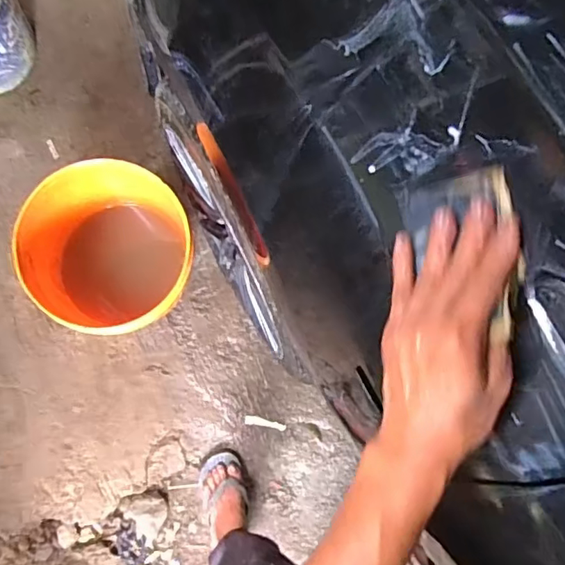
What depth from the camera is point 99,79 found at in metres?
1.309

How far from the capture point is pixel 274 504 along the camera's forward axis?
1.210 m

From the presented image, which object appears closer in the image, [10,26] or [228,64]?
[228,64]

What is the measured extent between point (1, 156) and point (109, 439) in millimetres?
734

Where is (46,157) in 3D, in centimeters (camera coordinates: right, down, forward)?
(-59.1, -31.4, 130.0)

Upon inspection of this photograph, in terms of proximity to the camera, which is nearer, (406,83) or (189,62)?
(406,83)

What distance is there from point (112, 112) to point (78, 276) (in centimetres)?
43.9

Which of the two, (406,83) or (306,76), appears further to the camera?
(306,76)

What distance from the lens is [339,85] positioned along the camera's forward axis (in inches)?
16.35

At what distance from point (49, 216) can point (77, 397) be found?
1.417 ft

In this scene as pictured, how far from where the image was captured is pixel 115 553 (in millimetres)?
1197

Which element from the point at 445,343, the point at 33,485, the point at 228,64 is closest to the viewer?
the point at 445,343

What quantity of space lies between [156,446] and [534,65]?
1.096m

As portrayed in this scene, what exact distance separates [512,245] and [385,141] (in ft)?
0.396

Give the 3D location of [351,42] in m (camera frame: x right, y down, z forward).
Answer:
(0.051, -0.181, 0.405)

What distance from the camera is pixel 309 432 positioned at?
1232 millimetres

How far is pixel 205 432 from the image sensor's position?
3.953 ft

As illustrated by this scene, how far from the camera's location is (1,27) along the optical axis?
1119 mm

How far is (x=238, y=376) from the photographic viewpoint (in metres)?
1.218

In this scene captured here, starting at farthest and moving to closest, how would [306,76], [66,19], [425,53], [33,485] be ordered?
[66,19] > [33,485] > [306,76] > [425,53]

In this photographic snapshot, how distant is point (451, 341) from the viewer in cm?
32.1

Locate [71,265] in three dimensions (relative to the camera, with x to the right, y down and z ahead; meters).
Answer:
(-0.469, -0.039, 1.158)

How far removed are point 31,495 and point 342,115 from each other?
3.574 feet
